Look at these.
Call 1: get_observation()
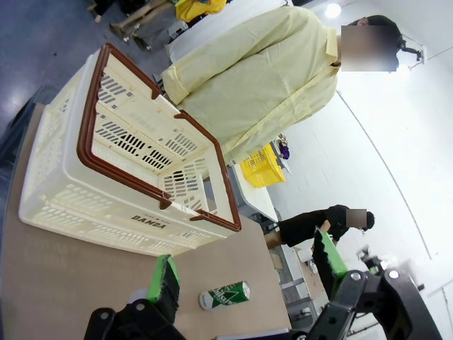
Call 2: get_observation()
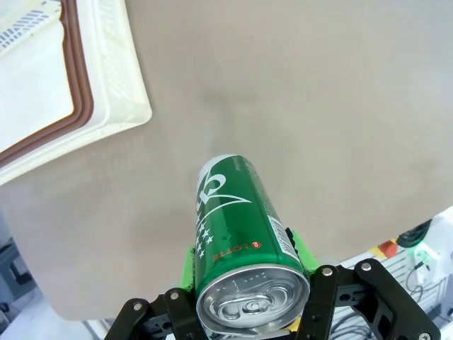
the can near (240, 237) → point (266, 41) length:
34 centimeters
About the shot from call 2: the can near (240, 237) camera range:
11 centimeters
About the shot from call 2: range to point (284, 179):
40 centimeters
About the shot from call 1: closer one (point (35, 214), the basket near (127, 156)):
point (35, 214)
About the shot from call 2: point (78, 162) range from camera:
38 centimeters
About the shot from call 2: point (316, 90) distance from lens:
37 centimeters
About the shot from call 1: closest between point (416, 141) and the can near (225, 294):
the can near (225, 294)
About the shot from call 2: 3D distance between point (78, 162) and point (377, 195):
53 centimeters
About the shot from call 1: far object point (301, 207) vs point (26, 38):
point (301, 207)
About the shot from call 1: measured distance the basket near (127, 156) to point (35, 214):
33 centimeters
